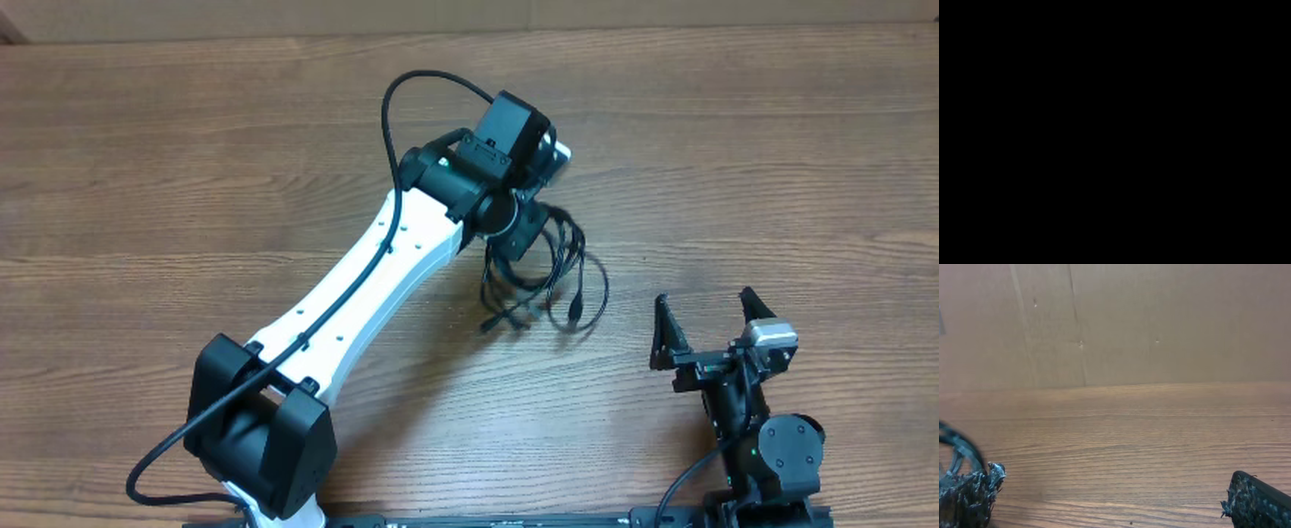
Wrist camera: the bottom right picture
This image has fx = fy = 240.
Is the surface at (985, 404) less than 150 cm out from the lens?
Yes
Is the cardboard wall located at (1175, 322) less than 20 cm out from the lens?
No
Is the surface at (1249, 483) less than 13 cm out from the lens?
Yes
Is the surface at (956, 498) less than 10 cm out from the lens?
Yes
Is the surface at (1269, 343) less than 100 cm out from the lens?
Yes
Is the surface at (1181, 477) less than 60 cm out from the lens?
Yes
